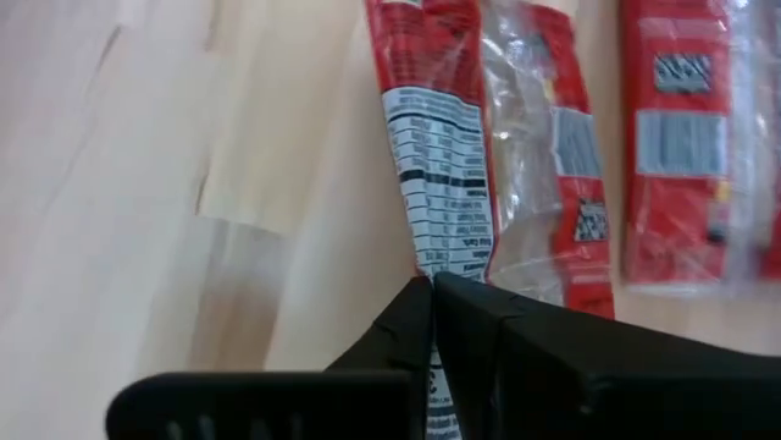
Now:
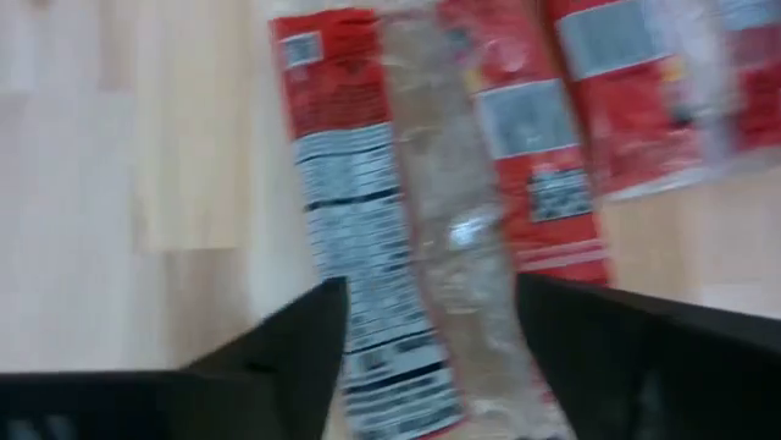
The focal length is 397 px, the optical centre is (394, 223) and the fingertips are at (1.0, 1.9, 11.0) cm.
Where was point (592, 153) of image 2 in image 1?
[627, 243]
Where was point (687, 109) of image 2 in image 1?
[723, 229]
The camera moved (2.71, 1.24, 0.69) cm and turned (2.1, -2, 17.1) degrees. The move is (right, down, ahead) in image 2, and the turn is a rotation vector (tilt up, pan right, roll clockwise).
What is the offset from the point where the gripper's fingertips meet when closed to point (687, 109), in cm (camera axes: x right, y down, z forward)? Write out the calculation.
In image 1: (723, 229)
Lens distortion: small
Corrected for the turn = (723, 229) rotated by (-2.1, 2, -17.1) degrees = (735, 142)
Disparity in x = 735 - 687 = 48 px
Pixels from centre = 735 - 394 = 341 px
Depth = (focal length * move right - pixels from centre * move ahead) / disparity = (397 * 2.71 - 341 * 0.69) / 48 = (1075.87 - 235.29) / 48 = 840.58 / 48 = 17.5 cm
Right of the camera ≈ 13.1 cm
Down from the camera ≈ -5.1 cm
From the fingertips = (right, down, depth) - fingertips = (13.1, -5.1, 17.5) - (1.0, 1.9, 11.0) = (12.1, -7.0, 6.5) cm
Between the fingers? no
